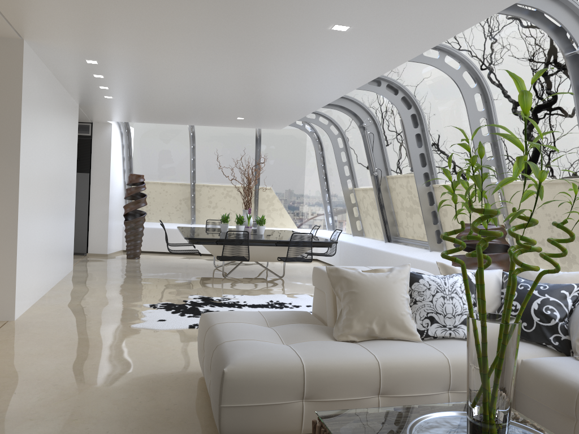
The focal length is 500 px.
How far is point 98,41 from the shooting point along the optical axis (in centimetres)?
508

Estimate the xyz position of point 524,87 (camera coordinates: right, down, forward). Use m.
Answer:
(0.95, -0.52, 2.02)

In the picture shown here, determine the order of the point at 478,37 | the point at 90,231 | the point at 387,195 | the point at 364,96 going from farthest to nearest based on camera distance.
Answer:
the point at 90,231 → the point at 387,195 → the point at 364,96 → the point at 478,37

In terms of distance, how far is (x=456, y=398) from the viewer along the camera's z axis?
9.92 feet

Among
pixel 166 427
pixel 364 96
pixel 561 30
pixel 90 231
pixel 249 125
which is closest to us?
pixel 166 427

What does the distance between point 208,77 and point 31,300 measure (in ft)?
11.3

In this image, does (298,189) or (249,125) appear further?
(298,189)

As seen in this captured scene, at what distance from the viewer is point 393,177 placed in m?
8.61

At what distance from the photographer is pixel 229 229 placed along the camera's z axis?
10.4 meters

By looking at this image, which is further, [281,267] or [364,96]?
[281,267]

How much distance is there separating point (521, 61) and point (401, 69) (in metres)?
1.83

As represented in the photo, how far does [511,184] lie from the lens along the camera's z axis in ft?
19.2

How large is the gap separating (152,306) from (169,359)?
2.09 metres

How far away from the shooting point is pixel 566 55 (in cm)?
439

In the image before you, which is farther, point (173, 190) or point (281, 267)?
point (173, 190)

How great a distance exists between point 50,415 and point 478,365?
8.28ft

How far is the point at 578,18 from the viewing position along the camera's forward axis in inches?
170

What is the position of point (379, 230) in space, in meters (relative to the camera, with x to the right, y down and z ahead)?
(1.75, 0.26, 9.81)

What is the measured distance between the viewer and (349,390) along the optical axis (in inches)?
112

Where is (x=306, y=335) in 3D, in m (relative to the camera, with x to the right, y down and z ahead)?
(0.11, 0.79, 3.34)

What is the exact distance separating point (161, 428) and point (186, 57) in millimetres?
3954

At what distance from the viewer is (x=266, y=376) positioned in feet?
8.92

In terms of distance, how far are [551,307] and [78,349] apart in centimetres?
375
